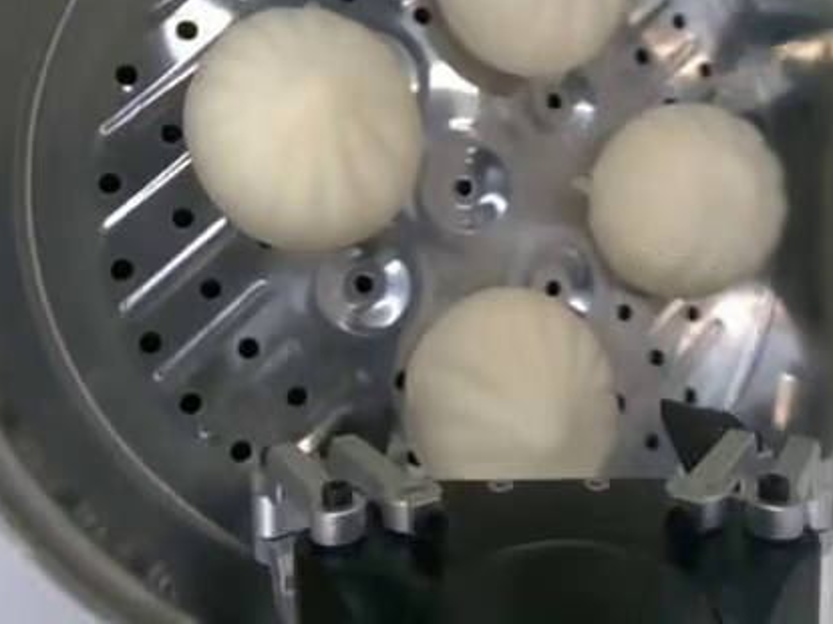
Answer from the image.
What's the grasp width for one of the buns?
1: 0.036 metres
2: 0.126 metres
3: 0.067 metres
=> 3
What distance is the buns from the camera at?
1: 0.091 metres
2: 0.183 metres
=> 2
